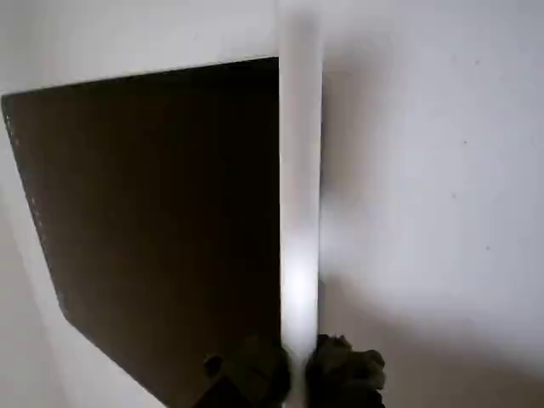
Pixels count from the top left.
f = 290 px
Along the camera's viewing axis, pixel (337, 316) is 95 millimeters out.
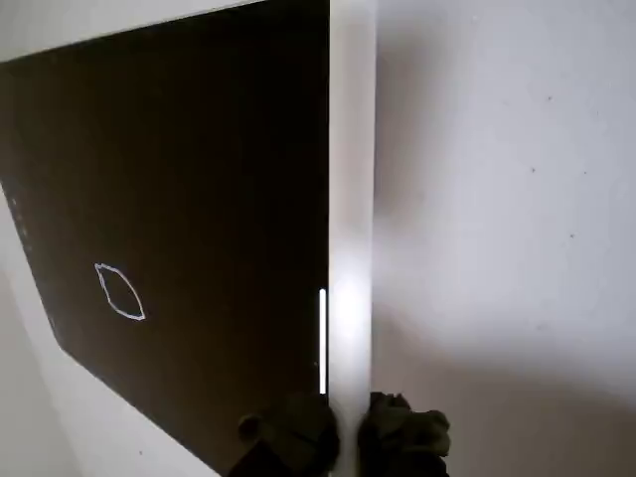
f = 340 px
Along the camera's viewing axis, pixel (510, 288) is 70 millimeters out.
